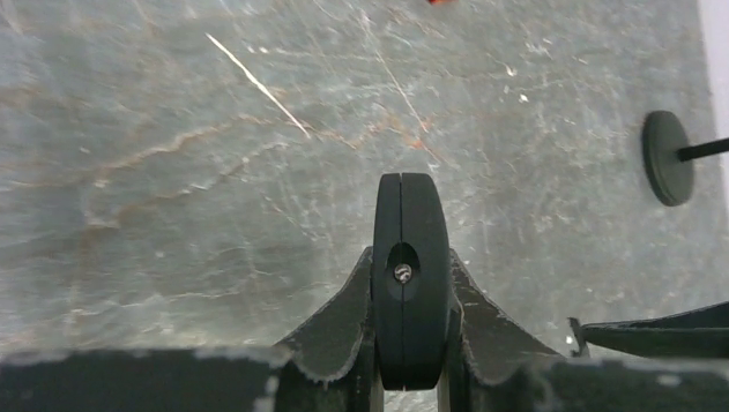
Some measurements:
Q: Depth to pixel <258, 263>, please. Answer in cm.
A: Maybe 24.9 cm.
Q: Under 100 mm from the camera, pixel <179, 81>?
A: no
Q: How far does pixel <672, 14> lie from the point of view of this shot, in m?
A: I'd say 0.645 m.
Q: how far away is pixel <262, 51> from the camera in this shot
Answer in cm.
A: Roughly 26.4 cm from the viewpoint.
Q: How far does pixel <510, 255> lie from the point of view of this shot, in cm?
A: I'd say 36.4 cm.
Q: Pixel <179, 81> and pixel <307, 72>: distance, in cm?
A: It comes to 7.0 cm.
